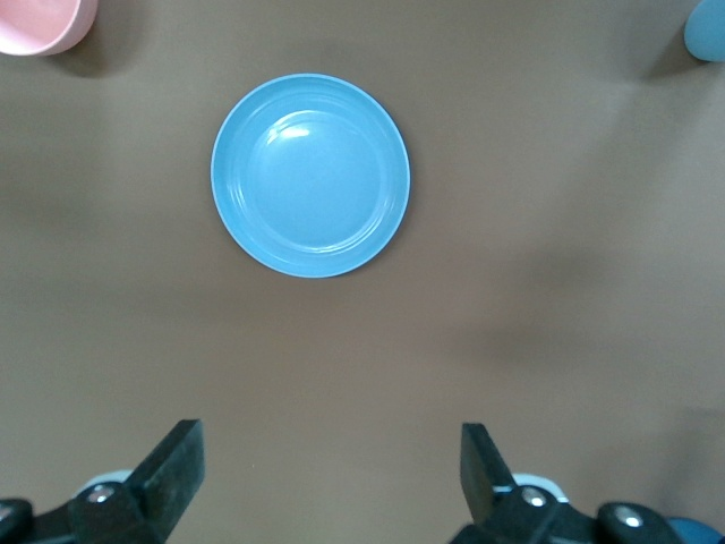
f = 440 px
Q: Suppose the image is cut in two down the middle and only the left piece is saved. Is the part of the pink bowl near (36, 27) in the saved piece?
(a) no (b) yes
A: b
Q: Suppose two copies of the pink bowl near (36, 27) slid sideways at the same speed in opposite directions. Which way, left or right, is the one that exits the photo last going?
(a) left (b) right
A: b
